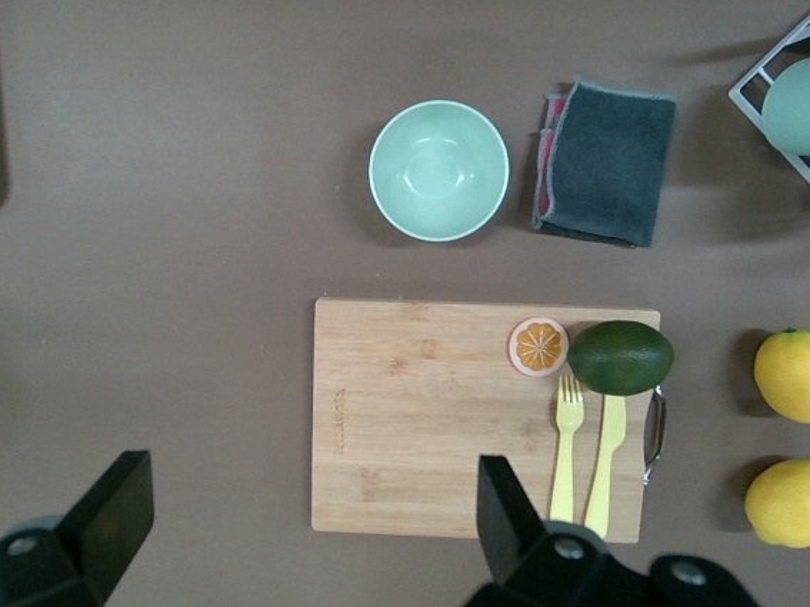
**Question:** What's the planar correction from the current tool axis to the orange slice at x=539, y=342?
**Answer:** Go 18.7cm to the right and 5.3cm down.

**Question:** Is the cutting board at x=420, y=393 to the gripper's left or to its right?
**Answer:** Right, no doubt.

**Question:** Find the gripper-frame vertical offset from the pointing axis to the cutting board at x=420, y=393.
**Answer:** Go 10.6cm down.

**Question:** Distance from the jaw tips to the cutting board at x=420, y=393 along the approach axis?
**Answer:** 36.3cm forward.

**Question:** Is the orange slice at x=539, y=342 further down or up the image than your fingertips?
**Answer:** The orange slice at x=539, y=342 is further up in the image.

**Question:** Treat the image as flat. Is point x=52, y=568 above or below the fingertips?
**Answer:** Point x=52, y=568 appears below the fingertips in the image.

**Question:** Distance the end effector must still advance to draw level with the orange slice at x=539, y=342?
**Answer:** Looks like 35.4cm.

